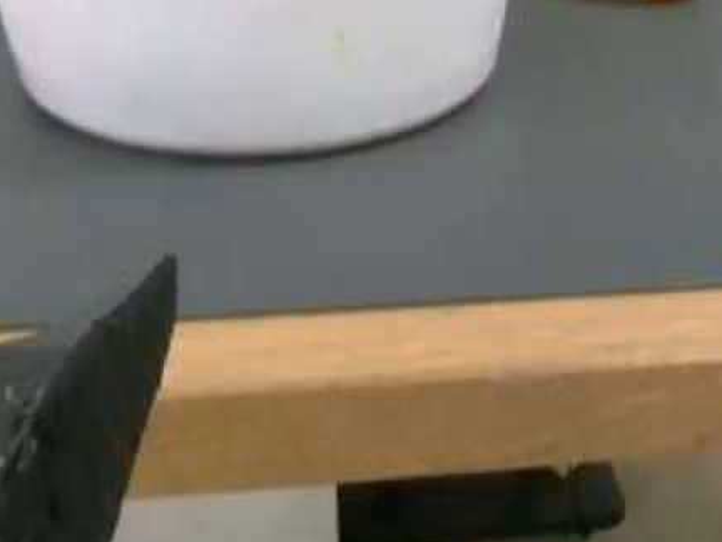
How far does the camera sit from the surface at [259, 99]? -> Its depth is about 10.7 inches.
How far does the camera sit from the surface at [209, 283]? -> Its depth is about 9.0 inches.
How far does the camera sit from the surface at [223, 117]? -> Its depth is about 10.7 inches.
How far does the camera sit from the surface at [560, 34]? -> Its depth is about 15.1 inches.
